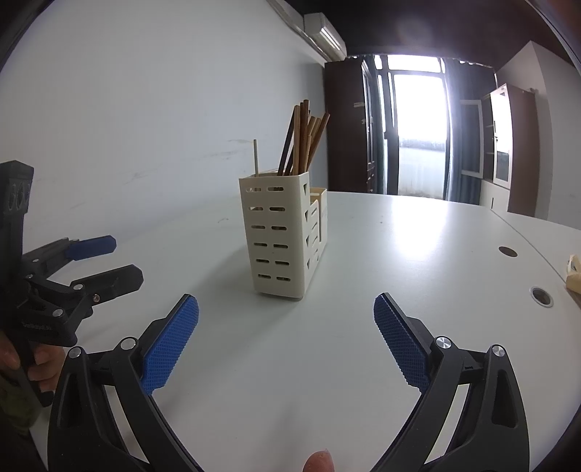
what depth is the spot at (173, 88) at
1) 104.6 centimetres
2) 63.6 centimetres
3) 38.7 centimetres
2
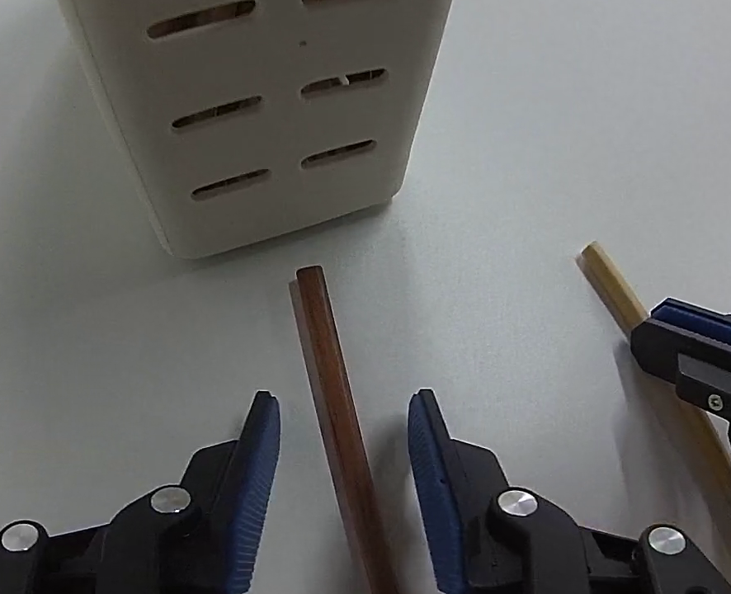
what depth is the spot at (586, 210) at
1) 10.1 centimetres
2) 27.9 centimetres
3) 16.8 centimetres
3
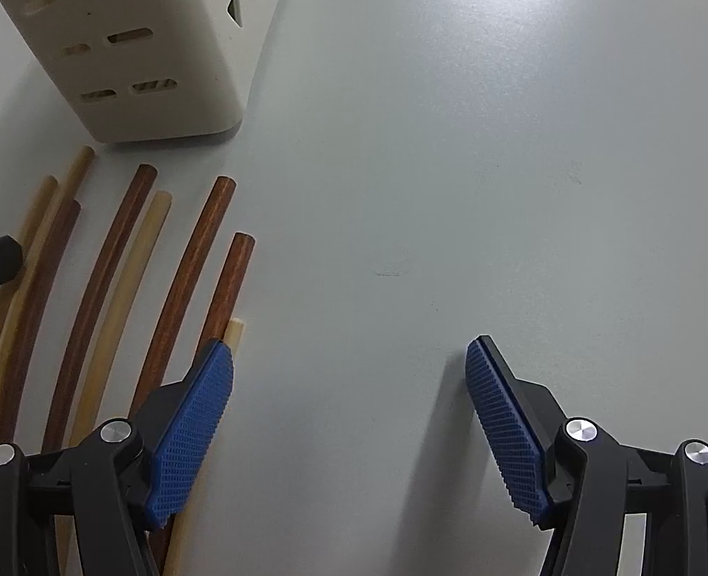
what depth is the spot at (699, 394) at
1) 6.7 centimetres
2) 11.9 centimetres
2
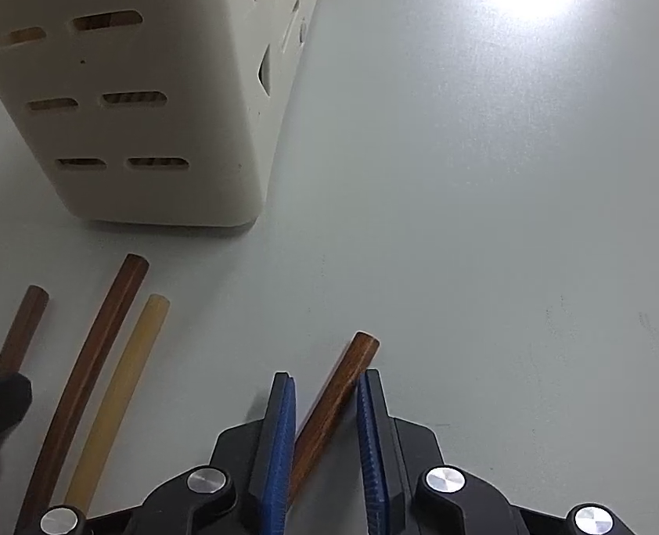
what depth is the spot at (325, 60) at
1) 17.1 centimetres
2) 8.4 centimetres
1
